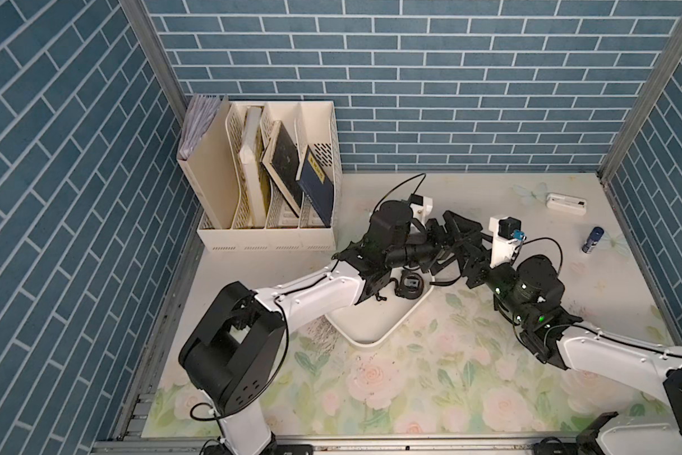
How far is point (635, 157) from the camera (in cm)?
113.9
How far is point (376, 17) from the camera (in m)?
0.91
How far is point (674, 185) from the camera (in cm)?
98.0
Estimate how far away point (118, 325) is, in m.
0.84
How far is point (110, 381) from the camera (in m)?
0.82
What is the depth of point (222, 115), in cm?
94.9
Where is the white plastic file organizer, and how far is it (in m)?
(287, 163), 1.044 m
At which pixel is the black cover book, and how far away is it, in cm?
(280, 160), 101.3 cm
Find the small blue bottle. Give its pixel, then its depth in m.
(597, 233), 0.992 m
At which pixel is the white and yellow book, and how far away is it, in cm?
(251, 154), 89.6 cm
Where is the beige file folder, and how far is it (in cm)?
(205, 153), 87.8 cm
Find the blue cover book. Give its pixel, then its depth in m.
(318, 189), 1.051 m
